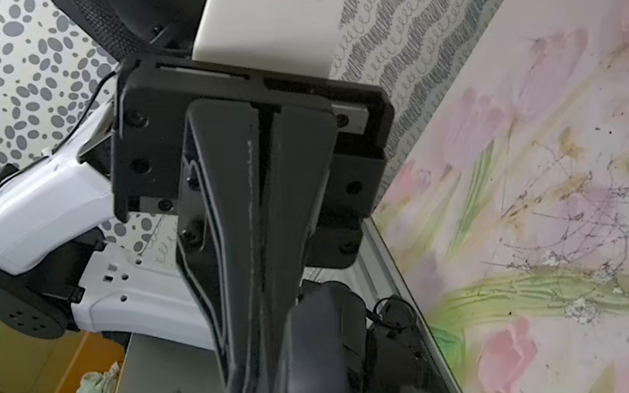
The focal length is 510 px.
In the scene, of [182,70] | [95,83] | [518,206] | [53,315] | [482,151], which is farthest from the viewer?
[95,83]

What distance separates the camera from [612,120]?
0.449 meters

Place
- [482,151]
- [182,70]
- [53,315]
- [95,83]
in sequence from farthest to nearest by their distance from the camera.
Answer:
[95,83] → [482,151] → [53,315] → [182,70]

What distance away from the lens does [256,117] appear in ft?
0.523

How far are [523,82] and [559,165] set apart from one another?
125mm

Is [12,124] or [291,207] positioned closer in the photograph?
[291,207]

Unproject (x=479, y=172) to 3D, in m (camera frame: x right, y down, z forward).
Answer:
(0.184, -0.028, 0.582)

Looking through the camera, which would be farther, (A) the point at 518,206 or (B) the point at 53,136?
(B) the point at 53,136

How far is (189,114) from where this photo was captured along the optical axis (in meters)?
0.159

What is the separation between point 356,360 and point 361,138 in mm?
313

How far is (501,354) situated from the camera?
0.469 metres

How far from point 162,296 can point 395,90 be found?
436 millimetres

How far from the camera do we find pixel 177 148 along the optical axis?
7.01 inches

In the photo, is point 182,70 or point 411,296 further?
point 411,296

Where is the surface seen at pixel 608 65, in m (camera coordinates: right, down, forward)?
(0.269, -0.115, 0.473)

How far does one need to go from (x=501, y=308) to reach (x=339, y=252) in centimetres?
32.6

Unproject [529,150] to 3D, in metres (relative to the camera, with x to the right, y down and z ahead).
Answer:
(0.216, -0.046, 0.526)

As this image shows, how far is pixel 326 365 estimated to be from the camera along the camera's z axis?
86 mm

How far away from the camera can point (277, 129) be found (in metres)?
0.160

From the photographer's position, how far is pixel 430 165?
673 millimetres

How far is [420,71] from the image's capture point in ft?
2.422

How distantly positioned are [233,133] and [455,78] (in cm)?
59.8

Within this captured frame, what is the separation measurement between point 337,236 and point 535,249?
0.328 m
